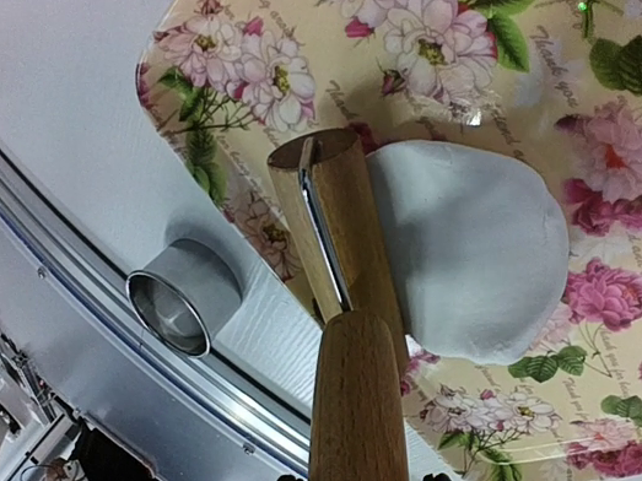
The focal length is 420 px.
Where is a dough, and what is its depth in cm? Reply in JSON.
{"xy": [473, 222], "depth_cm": 12.9}
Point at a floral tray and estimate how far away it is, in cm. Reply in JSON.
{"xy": [626, 87], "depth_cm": 10.1}
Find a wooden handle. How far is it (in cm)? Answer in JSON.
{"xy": [359, 476], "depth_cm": 8.7}
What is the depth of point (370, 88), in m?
0.13
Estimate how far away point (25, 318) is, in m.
0.43
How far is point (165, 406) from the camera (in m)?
0.36
